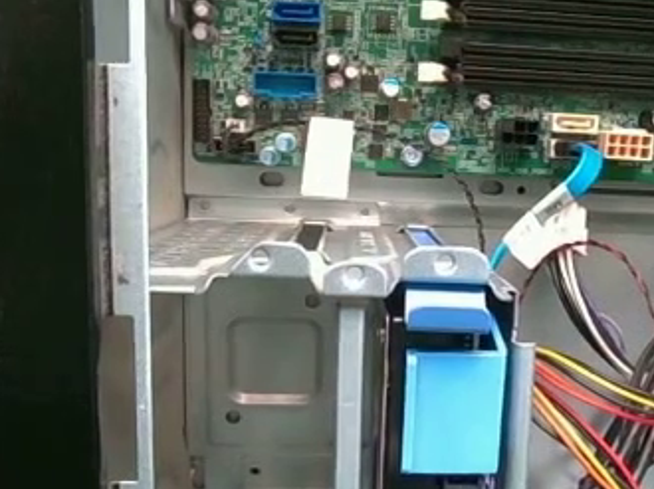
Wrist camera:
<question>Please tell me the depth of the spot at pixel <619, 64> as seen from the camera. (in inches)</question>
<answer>11.0 in</answer>
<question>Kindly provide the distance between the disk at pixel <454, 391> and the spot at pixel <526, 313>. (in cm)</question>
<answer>15.8 cm</answer>
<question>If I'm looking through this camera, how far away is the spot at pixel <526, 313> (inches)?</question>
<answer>12.0 in</answer>
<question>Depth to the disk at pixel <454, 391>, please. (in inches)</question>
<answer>6.2 in</answer>
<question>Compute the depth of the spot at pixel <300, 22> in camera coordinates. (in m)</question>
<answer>0.284 m</answer>
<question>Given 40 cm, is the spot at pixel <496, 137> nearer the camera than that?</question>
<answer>yes</answer>
